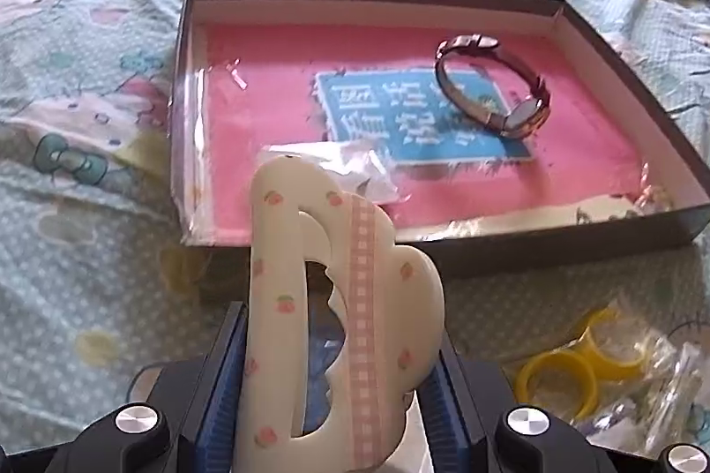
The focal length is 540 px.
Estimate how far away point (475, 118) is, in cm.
32.5
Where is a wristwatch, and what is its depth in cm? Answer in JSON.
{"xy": [528, 113], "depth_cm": 30.9}
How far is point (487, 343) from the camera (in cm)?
23.2
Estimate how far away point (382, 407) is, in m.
0.10
